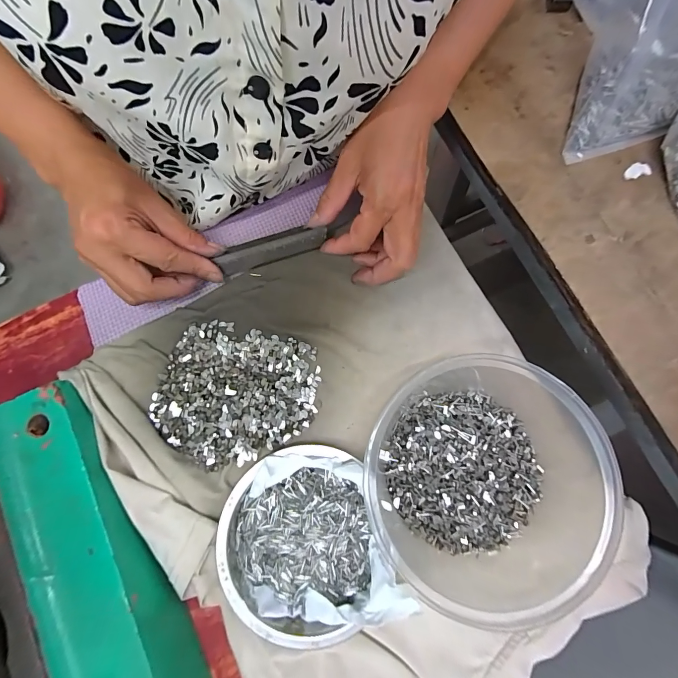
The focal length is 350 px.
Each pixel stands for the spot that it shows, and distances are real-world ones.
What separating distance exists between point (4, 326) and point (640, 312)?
515mm

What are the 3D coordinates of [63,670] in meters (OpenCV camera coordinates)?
(-0.156, 0.188, 0.198)

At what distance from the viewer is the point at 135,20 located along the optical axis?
0.515 feet

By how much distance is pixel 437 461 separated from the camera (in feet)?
0.795

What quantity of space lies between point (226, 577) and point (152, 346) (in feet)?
0.583

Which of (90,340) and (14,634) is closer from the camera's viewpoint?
(14,634)

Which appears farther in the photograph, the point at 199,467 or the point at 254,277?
the point at 254,277

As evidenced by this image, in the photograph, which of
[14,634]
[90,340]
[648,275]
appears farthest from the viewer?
[90,340]

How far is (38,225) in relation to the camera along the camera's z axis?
114.3 centimetres

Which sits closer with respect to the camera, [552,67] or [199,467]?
[199,467]

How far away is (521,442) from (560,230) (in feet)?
0.534

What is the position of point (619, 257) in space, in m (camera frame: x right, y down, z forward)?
(0.211, -0.061, 0.265)

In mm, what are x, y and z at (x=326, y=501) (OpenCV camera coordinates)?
(-10, 121, 262)

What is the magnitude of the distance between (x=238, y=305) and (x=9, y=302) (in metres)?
1.212

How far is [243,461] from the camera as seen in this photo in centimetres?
26.5

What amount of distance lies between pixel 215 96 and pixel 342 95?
0.072 meters

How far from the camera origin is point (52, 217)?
1.142m

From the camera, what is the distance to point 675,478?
0.255 metres

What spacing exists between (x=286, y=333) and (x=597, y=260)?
24.5cm

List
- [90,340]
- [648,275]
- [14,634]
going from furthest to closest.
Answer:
[90,340]
[648,275]
[14,634]

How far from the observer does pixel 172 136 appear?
20.9cm

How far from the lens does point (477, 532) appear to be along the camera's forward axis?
23.5 cm

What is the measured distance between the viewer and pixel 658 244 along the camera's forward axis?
0.876 feet
